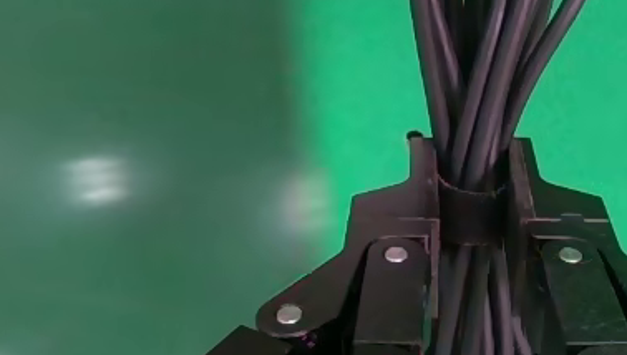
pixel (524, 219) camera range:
13 centimeters
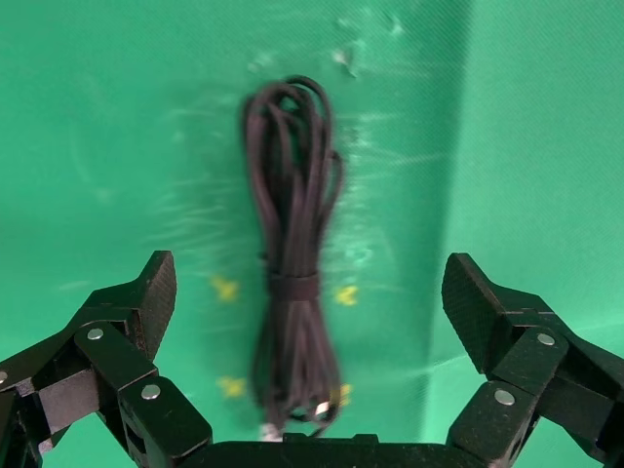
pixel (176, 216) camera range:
21 centimeters
